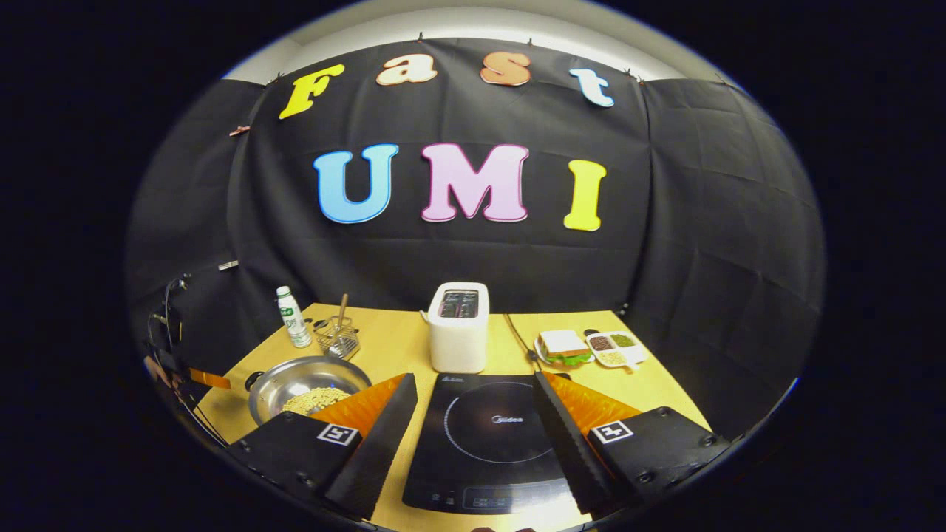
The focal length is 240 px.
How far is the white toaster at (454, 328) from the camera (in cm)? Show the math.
Physical size ≈ 11.6 cm
Edges: (429, 328), (488, 328)
Size in pixels = 488 − 429 = 59 px
Distance from the camera = focal length × physical size ÷ size in pixels = 240 × 11.6 ÷ 59 = 47.2 cm
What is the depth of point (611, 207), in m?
0.836
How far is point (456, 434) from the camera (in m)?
0.291
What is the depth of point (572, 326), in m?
0.687
